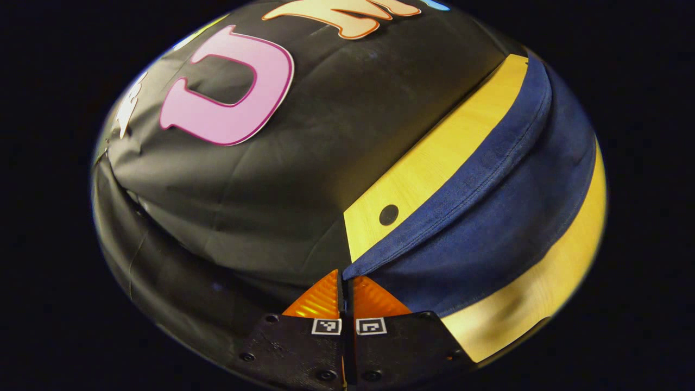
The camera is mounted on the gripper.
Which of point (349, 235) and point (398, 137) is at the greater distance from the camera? Point (349, 235)
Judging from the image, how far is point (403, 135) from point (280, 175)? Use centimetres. Around 34.0 cm
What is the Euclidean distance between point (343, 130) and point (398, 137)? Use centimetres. Around 15.4 cm
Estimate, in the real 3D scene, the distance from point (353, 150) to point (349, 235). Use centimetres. Around 27.5 cm
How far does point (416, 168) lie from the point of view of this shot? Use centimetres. Around 42.2 cm
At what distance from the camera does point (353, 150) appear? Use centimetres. Around 41.1 cm
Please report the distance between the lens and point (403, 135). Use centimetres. Around 41.8 cm
